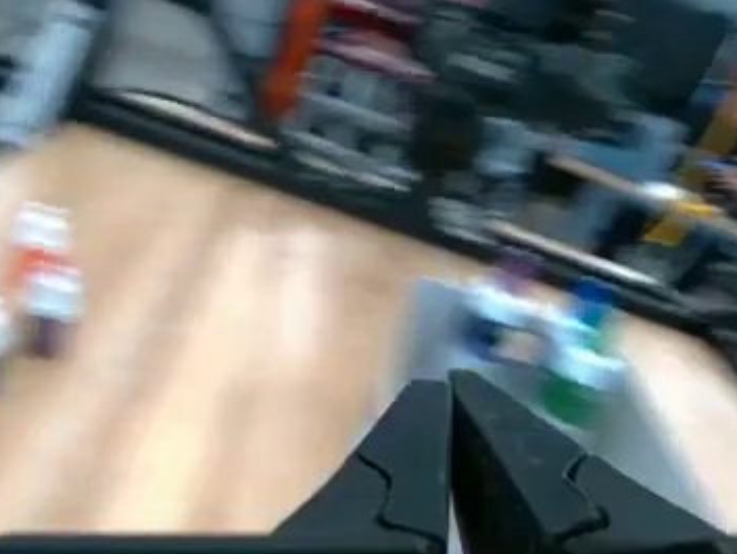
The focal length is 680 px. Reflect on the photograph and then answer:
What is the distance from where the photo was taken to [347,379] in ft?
1.41

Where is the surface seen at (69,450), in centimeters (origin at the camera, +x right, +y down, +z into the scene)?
(-13.0, 7.6, 29.8)

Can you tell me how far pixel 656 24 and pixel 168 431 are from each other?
177.05 inches

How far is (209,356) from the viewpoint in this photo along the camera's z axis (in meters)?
0.40

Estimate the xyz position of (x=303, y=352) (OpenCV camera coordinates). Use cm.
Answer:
(-4.2, 4.9, 44.0)

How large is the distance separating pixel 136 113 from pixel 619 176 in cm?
194.8

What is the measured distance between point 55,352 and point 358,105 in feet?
6.62

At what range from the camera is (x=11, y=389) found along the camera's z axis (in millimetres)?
318

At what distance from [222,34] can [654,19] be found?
13.641 feet

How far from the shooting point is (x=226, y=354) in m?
0.41

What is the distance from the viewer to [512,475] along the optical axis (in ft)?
0.23

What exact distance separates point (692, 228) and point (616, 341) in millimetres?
1940

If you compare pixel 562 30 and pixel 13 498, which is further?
pixel 562 30

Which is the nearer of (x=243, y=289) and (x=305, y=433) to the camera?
(x=305, y=433)

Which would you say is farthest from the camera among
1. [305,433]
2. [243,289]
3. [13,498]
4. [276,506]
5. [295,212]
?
[295,212]

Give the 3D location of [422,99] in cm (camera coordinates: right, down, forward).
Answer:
(5.5, -17.8, 68.2)

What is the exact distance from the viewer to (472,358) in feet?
1.25

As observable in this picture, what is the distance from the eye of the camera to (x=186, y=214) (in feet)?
1.85

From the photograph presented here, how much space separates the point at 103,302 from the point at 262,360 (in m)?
0.10

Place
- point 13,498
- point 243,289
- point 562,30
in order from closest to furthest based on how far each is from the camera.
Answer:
point 13,498
point 243,289
point 562,30

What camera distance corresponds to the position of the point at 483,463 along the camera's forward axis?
0.08m

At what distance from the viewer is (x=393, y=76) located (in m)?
2.26

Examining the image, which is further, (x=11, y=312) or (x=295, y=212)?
(x=295, y=212)
